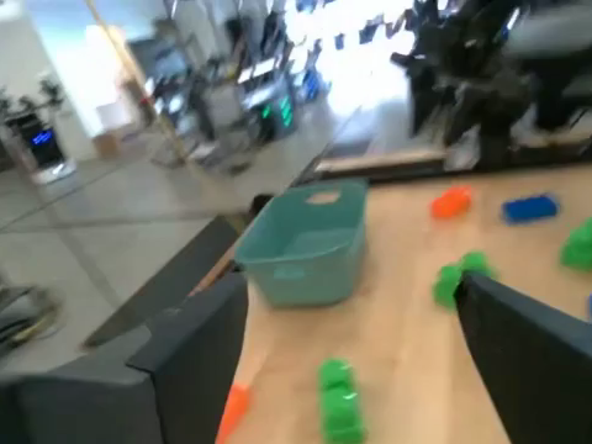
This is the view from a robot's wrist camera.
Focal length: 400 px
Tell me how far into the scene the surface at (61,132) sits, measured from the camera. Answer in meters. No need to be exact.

5.43 meters.

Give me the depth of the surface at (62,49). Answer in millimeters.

5204 millimeters.

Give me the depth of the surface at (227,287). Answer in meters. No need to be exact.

0.09 meters.

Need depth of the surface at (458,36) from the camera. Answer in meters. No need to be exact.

0.43 meters.

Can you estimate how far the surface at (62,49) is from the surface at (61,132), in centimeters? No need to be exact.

104 centimeters.

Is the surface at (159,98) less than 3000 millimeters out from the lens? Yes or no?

No.

